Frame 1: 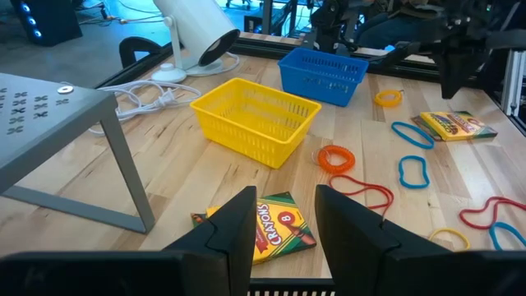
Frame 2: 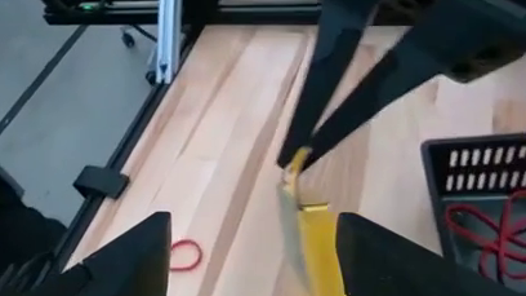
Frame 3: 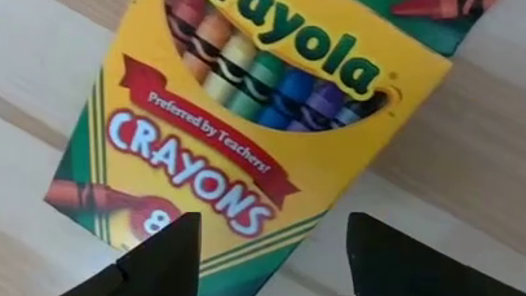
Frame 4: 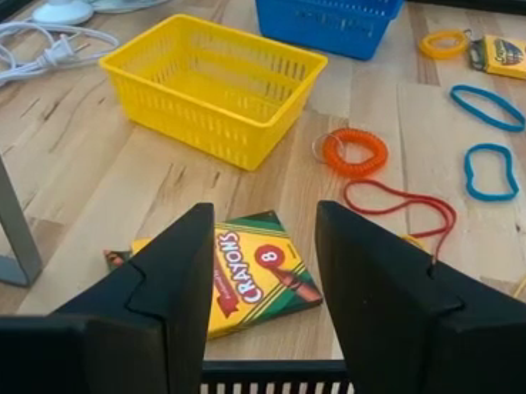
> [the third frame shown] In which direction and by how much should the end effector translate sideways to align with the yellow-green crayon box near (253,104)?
Left 0.6cm
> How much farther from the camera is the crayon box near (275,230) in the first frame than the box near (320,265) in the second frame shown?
14.3cm
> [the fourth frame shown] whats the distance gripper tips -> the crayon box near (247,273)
About 17.1cm
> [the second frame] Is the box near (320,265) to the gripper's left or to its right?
Right
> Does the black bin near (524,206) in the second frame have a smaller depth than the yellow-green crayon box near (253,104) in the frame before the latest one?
No
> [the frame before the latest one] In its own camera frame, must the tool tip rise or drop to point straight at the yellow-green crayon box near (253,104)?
Up
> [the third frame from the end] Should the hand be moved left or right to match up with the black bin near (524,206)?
Right
